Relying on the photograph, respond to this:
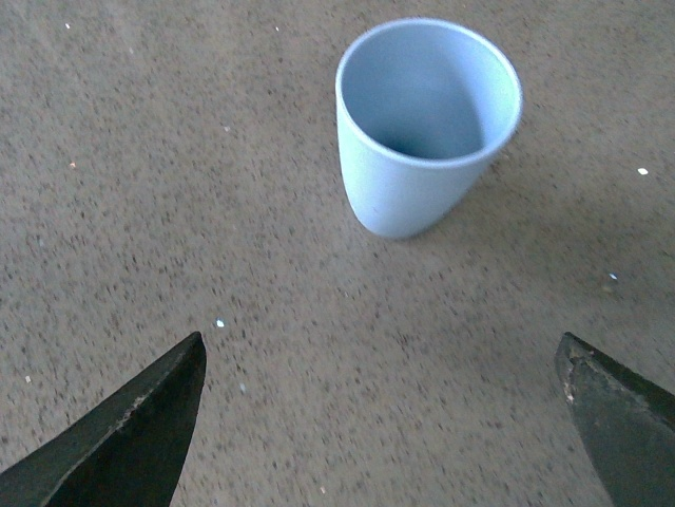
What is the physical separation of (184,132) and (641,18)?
379 millimetres

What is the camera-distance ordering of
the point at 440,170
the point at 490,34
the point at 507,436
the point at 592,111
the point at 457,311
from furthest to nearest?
the point at 490,34, the point at 592,111, the point at 457,311, the point at 507,436, the point at 440,170

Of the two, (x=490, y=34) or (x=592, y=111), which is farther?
(x=490, y=34)

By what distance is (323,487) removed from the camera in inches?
8.34

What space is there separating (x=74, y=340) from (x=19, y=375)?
0.032m

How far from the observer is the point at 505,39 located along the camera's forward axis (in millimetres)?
333

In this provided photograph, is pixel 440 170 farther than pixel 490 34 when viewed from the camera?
No

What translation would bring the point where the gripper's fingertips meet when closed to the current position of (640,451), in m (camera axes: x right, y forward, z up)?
(0.046, -0.026, -0.013)

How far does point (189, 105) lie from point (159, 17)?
94mm

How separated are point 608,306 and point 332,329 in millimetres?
166

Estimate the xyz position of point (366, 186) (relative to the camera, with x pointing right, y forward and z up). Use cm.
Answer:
(1.4, 19.7, 3.4)

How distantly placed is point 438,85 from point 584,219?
14.1cm

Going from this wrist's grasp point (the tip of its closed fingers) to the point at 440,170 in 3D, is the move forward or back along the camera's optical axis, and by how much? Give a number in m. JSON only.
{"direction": "forward", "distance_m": 0.061}

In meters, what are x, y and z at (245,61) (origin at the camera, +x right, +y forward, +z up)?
(-0.069, 0.313, 0.148)

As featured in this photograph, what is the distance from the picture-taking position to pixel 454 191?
0.187m

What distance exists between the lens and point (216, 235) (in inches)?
10.23

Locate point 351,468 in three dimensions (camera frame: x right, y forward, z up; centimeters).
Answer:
(0.8, 21.5, -10.7)

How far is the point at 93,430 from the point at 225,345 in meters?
0.170

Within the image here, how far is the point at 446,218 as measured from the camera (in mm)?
270

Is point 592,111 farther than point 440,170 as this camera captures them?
Yes

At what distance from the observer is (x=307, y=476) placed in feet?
0.700

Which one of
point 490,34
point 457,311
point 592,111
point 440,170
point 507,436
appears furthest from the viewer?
point 490,34

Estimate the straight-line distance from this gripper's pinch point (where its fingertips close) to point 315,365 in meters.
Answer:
0.138

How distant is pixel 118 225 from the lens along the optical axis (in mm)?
260

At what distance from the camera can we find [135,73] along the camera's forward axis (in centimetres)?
30.6

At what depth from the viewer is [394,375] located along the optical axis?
0.763 feet

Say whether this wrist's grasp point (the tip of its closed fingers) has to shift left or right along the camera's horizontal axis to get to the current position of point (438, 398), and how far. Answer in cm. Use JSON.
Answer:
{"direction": "right", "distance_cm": 4.6}
